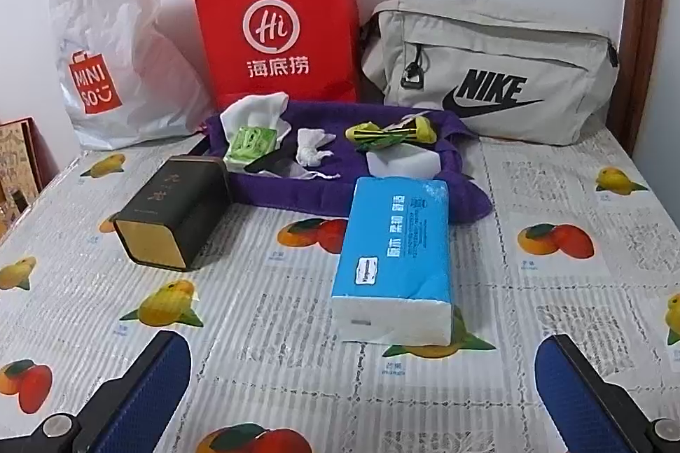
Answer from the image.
Question: to bring the red paper bag located at (278, 8) to the blue tissue pack located at (391, 290), closer to camera or farther from camera?
Answer: Closer

Question: what move in the camera's directions, left/right, up/down and forward/back, gets the blue tissue pack located at (391, 290) to where the purple cloth located at (305, 195) is? Use centimetres.
Answer: Left: 8.2 cm, up: 7.4 cm, forward: 15.7 cm

Question: To get to the red paper bag located at (278, 8), does the blue tissue pack located at (391, 290) need to travel up or down in the frame?
Answer: Up

Question: Is the red paper bag located at (278, 8) sitting left or right of the blue tissue pack located at (391, 290) in the photo?
Answer: Left

Question: Can you confirm whether the blue tissue pack located at (391, 290) is wider than 20 cm?
Answer: No

